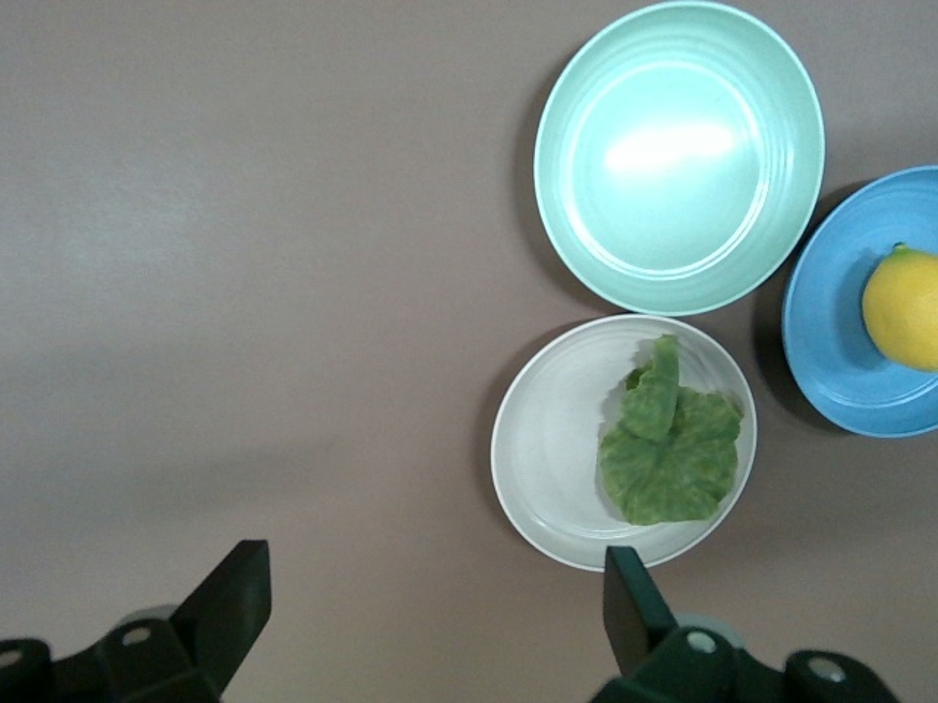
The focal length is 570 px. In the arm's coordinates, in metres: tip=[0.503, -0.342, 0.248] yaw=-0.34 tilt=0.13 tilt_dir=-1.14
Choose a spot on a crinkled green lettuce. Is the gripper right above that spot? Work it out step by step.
Crinkled green lettuce: at (669, 453)
Spot straight below the gripper: (427, 381)
Offset right in the picture ≈ 0.179 m
Offset up in the picture ≈ -0.061 m
Picture right, in the arm's axes = (cos(yaw), sin(yaw)) = (cos(-0.34), sin(-0.34)) = (0.943, -0.333)
Picture up, in the arm's axes = (-sin(yaw), cos(yaw)) = (0.333, 0.943)
Move = offset right × picture right + offset up × picture up = 0.179 × (0.943, -0.333) + (-0.061) × (0.333, 0.943) = (0.148, -0.117) m
Target = tip + move = (0.503, -0.342) + (0.148, -0.117) = (0.651, -0.459) m
Distance to move = √(0.148² + (-0.117)²) = 0.189 m
Lined up (within 0.02 m)? 0.189 ≥ 0.02, so no
